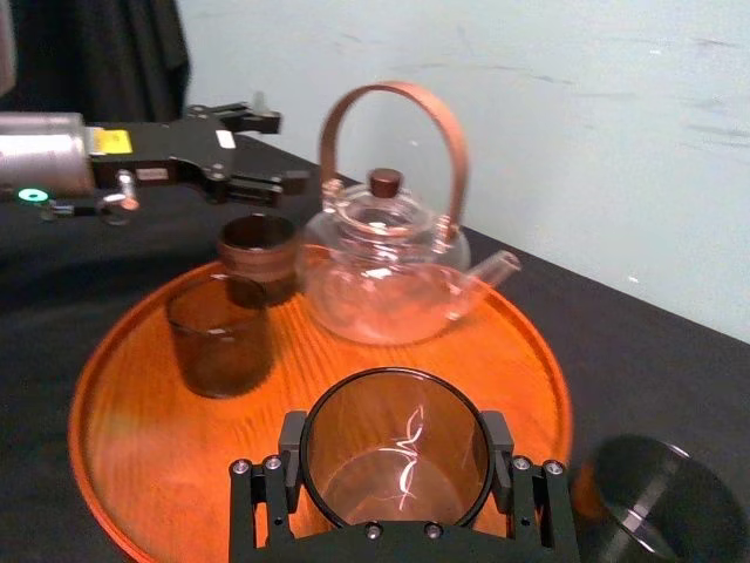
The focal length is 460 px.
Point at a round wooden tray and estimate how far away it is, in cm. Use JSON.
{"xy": [155, 446], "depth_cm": 28.2}
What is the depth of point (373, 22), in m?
0.565
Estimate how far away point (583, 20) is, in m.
0.410
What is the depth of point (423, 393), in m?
0.189
